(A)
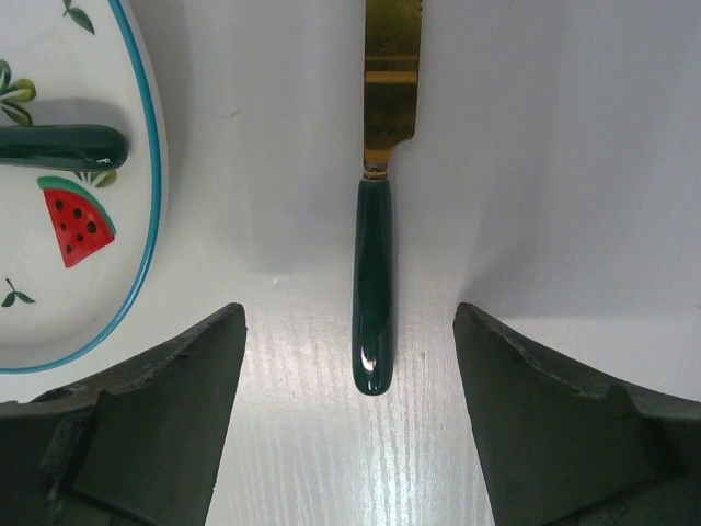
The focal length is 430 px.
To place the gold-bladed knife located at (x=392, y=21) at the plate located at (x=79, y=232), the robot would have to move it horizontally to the left in the image.
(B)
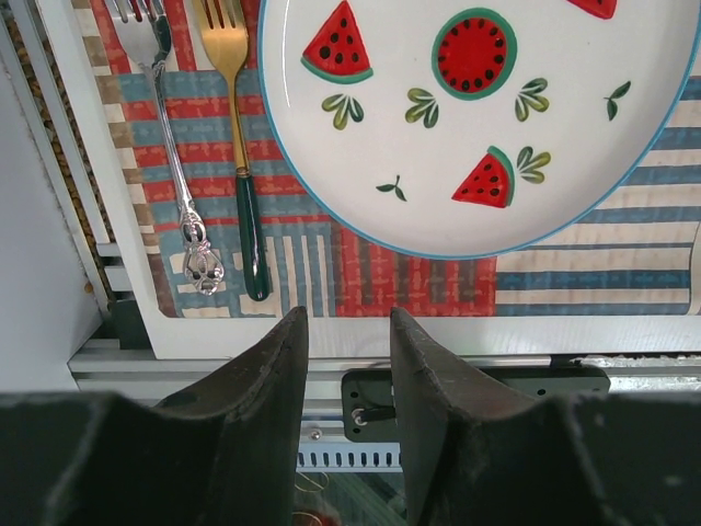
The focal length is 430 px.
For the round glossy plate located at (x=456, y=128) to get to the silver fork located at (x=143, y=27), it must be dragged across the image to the left.
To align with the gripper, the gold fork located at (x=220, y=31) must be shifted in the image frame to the right.
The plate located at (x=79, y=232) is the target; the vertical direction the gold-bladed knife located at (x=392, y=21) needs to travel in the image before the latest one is down.
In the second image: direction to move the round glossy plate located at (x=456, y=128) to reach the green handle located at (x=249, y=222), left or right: left
